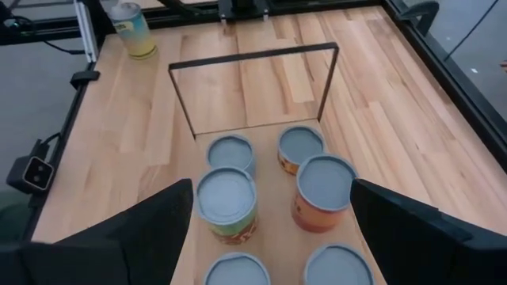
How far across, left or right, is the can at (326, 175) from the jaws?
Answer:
right: 6.9 cm
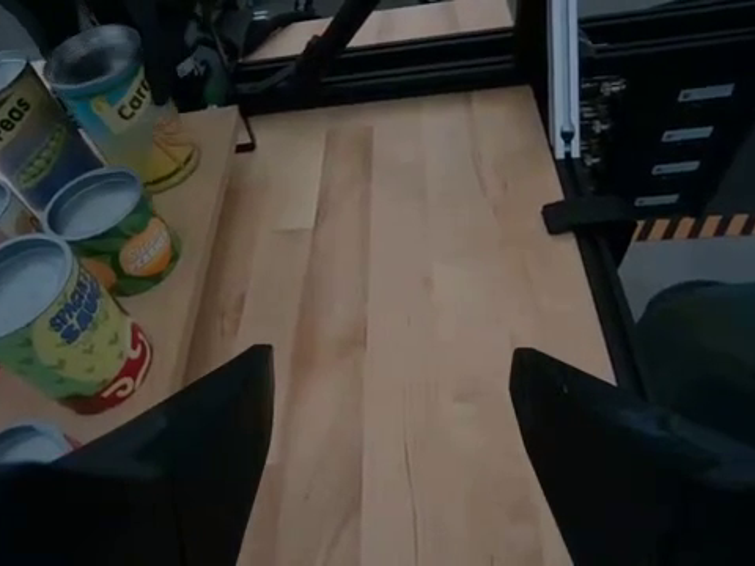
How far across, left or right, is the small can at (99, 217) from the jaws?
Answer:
left: 17.1 cm
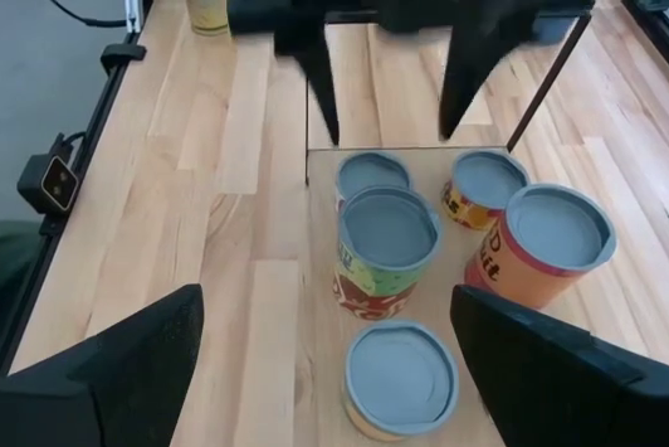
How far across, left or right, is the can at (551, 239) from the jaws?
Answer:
right: 15.0 cm
